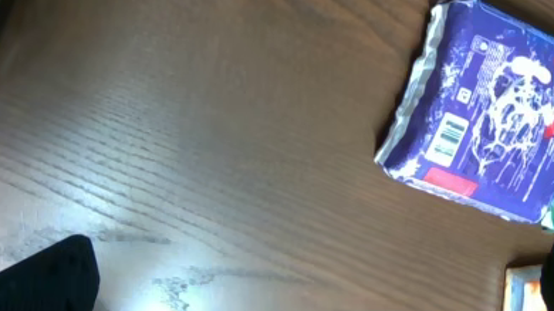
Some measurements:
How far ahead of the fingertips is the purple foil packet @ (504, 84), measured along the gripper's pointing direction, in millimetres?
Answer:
About 204 mm along the axis.
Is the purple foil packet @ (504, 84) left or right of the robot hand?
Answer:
Right, I think.
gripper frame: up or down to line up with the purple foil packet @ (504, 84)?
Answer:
You'd move down.
